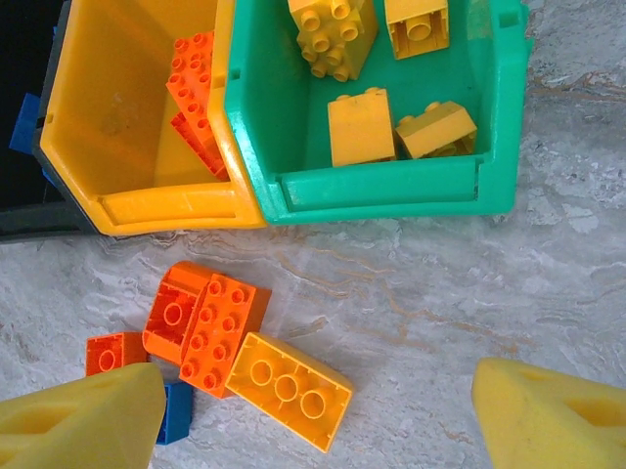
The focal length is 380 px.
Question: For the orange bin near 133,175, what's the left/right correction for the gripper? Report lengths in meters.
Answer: 0.125m to the left

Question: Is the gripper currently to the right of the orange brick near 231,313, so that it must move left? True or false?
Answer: true

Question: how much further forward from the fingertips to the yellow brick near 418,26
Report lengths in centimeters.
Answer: 16.9cm

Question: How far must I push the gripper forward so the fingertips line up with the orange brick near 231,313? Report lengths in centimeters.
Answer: 10.7cm

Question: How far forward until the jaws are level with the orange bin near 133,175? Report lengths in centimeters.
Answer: 18.6cm

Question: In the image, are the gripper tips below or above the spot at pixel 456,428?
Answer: above

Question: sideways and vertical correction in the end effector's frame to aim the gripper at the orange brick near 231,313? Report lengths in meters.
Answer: 0.047m to the left; 0.060m down

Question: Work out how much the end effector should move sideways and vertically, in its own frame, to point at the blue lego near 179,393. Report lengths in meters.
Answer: 0.079m to the left; 0.106m down

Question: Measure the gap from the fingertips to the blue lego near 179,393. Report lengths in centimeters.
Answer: 16.1cm

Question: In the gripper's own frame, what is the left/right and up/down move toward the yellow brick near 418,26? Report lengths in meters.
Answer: 0.057m to the right; 0.087m up

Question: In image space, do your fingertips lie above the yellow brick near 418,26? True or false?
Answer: false

